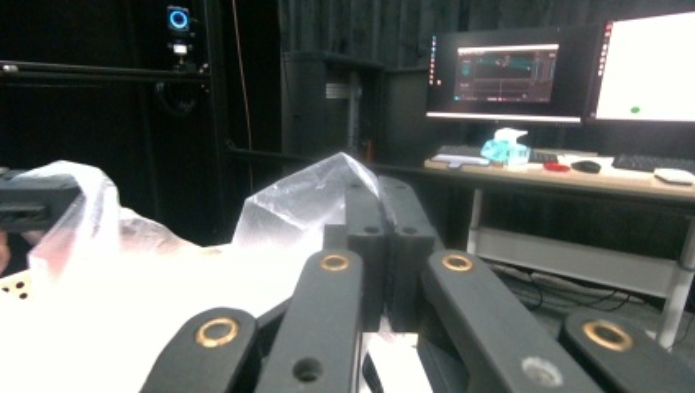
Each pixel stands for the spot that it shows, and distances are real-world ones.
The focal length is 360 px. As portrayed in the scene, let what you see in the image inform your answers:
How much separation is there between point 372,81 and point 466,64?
2.185 feet

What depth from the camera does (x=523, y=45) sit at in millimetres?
1348

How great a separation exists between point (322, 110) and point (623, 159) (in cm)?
114.0

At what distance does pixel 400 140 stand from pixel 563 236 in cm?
95.0

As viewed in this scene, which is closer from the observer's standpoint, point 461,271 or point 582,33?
point 461,271

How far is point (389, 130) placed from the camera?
2.039m

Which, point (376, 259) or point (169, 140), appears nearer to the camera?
point (376, 259)

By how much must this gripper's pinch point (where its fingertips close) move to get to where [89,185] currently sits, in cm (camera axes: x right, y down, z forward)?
(-13.2, -1.2, 5.6)

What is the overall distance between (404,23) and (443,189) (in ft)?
3.050

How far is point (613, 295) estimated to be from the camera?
5.364ft

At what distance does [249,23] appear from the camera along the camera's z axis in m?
1.469

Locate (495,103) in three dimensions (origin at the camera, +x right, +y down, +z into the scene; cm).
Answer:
(60.6, -37.6, 144.5)

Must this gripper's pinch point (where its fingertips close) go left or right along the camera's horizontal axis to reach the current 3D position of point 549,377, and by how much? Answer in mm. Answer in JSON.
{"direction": "right", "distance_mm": 18}

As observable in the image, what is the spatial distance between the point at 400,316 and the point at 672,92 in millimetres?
1546

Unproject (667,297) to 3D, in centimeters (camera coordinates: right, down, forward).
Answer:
(115.5, 36.3, 127.4)

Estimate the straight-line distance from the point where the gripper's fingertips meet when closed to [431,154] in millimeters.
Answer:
1863

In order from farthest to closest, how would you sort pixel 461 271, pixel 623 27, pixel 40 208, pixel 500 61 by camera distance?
pixel 500 61 > pixel 623 27 > pixel 40 208 > pixel 461 271

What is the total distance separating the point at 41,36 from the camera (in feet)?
3.519

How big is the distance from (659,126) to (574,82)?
1.022 ft

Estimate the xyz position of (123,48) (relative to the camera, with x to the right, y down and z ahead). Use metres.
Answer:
(-0.803, -0.534, 1.273)

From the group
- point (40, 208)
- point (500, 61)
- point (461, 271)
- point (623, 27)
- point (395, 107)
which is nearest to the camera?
point (461, 271)

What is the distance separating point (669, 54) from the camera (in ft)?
3.740

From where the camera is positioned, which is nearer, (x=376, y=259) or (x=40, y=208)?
(x=376, y=259)

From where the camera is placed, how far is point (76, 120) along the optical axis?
1202 millimetres

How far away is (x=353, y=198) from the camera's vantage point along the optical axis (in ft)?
0.324

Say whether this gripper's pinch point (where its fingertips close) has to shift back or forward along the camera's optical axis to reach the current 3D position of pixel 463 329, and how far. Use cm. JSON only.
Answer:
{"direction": "back", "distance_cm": 5.5}

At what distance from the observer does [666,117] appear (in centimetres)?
117.6
